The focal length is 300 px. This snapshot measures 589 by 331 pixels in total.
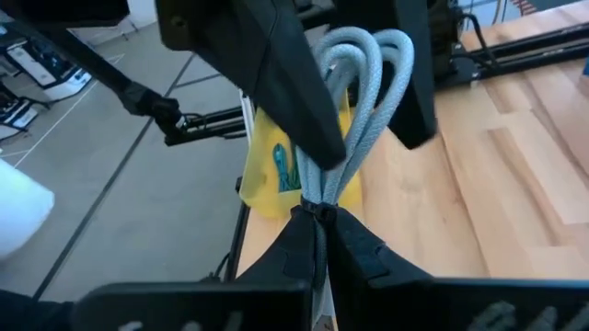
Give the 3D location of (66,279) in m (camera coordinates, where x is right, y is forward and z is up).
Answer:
(-1.330, 1.744, -0.657)

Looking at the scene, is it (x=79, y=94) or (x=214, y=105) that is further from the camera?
(x=79, y=94)

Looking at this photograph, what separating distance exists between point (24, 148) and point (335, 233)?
4.486 meters

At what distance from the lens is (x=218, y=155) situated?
6.804ft

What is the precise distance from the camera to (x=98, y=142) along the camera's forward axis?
9.342 ft

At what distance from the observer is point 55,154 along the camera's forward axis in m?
2.971

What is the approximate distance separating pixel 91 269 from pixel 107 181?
82.5 cm

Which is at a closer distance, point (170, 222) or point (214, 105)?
point (170, 222)

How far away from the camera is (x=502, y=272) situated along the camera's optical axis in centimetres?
34.0

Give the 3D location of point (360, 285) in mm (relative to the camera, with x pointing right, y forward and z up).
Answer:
(15, 65, -26)

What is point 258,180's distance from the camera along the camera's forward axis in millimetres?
547

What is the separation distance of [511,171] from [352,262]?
1.494 feet

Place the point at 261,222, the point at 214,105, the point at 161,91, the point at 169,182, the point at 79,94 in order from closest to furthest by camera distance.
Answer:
1. the point at 261,222
2. the point at 169,182
3. the point at 214,105
4. the point at 161,91
5. the point at 79,94

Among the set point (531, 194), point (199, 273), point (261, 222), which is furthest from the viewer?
point (199, 273)

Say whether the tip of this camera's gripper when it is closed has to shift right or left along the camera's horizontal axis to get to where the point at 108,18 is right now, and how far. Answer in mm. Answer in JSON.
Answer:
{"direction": "left", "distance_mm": 81}

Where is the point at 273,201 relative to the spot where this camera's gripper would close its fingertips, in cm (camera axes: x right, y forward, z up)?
(-3.9, 35.4, -3.4)

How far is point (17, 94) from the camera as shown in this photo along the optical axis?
156.54 inches

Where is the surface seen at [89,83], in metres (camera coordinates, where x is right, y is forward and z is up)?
(-2.897, 4.235, 1.216)

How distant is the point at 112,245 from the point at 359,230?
210.1 centimetres

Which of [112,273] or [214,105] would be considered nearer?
[112,273]

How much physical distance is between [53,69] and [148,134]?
2516 millimetres

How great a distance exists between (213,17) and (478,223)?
1.346 ft

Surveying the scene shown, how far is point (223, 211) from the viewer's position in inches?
66.64

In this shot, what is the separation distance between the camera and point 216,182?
1886 millimetres

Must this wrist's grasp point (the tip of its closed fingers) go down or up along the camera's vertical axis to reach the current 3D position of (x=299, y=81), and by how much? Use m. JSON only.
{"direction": "up", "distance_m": 0.043}

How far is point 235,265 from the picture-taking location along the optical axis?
0.465m

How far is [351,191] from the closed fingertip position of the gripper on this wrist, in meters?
0.354
